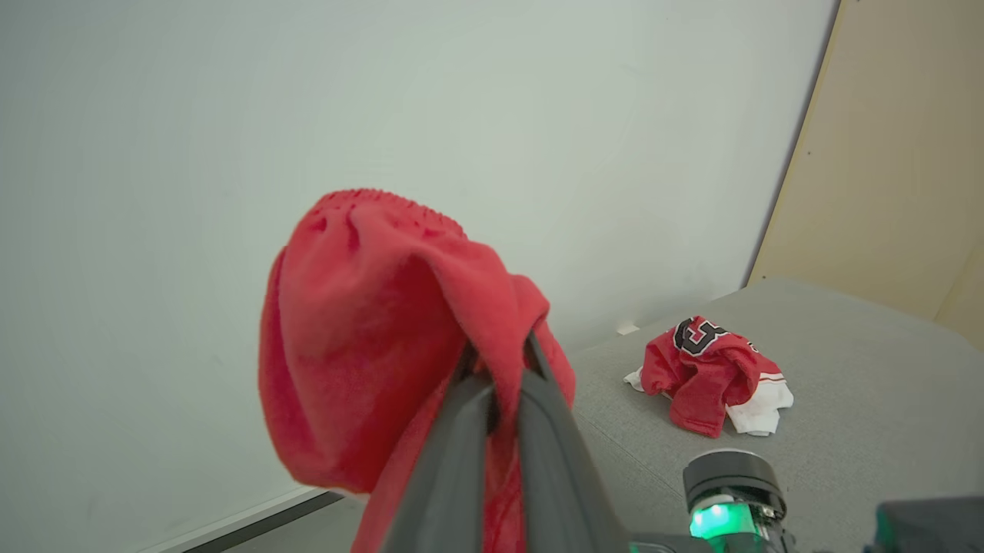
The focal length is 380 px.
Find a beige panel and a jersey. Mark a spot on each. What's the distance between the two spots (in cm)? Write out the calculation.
Beige panel: pixel (907, 153), depth ~ 114.8 cm
Jersey: pixel (710, 372), depth ~ 47.4 cm
Gap in the image plane ~ 121.9 cm
Depth gap = 114.8 - 47.4 = 67.4 cm
Straight-line distance = sqrt(gap in the image plane**2 + depth gap**2) = sqrt(121.9**2 + 67.4**2) = 139.3 cm
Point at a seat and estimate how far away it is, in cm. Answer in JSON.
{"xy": [845, 385], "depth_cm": 58.2}
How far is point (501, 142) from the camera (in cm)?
69.0
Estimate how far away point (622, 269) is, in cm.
106.8
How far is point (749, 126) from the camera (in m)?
1.199
